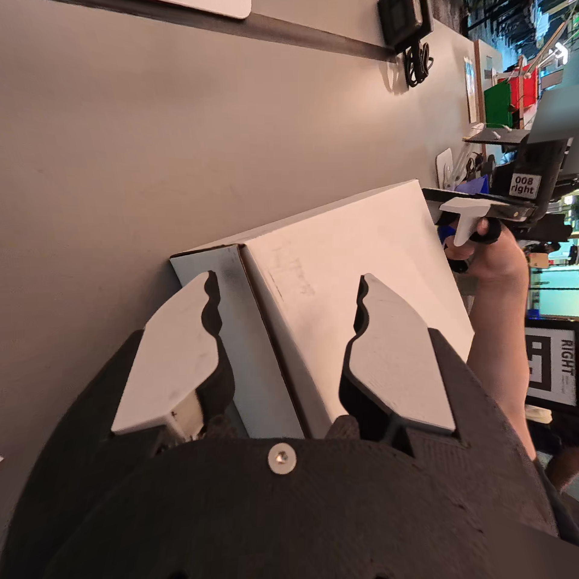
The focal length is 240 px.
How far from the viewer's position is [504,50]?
460.9 centimetres

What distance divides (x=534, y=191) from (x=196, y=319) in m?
0.456

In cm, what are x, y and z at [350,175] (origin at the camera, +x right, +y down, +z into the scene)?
(10.1, -18.9, 40.3)

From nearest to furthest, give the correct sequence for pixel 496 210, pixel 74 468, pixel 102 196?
pixel 74 468
pixel 102 196
pixel 496 210

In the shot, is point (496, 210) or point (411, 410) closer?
point (411, 410)

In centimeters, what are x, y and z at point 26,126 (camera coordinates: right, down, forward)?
(-15.7, -9.8, 14.5)

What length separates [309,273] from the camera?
0.507ft

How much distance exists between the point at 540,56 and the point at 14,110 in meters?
2.513

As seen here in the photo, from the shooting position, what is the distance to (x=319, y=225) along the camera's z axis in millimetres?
170

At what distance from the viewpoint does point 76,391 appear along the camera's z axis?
0.528ft

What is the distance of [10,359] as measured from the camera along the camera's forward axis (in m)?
0.140

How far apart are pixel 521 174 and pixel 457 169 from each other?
0.658 metres

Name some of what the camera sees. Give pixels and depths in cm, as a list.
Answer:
- white box (338, 265): 17.5 cm
- grey worktop (125, 156): 18.1 cm

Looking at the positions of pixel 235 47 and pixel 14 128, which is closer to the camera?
pixel 14 128

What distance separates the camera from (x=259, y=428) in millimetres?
215

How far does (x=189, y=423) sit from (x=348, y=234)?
6.50 inches

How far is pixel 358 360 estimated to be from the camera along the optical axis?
0.249ft

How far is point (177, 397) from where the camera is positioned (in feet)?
0.214
